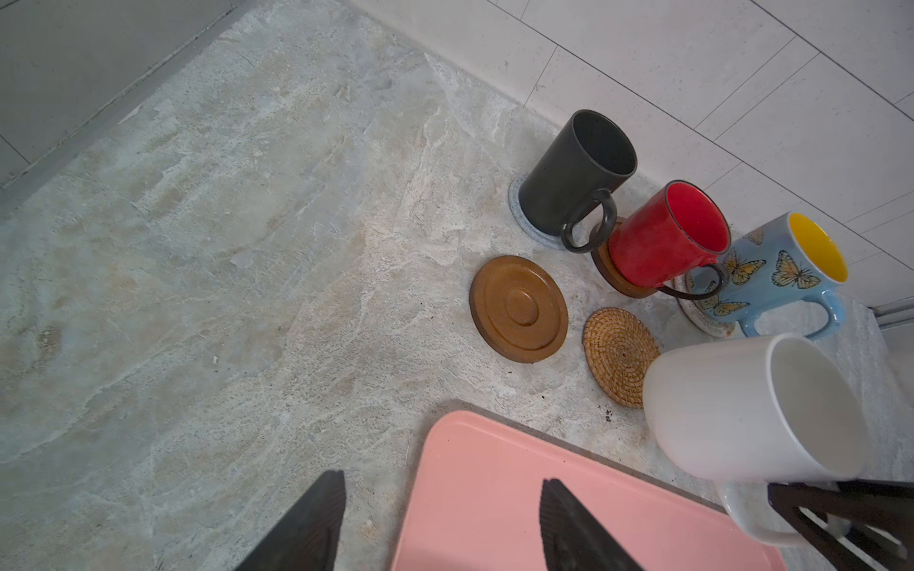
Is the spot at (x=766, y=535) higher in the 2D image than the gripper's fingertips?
no
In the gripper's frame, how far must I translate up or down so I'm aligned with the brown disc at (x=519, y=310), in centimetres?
down: 6.9 cm
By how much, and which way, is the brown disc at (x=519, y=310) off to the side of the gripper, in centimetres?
right: 8.4 cm
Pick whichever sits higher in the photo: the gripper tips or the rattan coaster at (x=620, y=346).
the rattan coaster at (x=620, y=346)
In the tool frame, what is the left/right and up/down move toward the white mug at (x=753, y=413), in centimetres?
right: 19.3 cm / down: 5.6 cm
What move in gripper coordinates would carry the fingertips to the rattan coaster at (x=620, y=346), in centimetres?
right: 20.6 cm / down: 11.6 cm / forward: 23.9 cm
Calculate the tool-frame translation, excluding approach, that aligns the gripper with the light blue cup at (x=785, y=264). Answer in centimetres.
right: 36.8 cm / down: 3.0 cm
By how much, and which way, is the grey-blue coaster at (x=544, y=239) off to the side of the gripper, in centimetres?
right: 12.9 cm
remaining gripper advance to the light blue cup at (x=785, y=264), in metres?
0.255 m
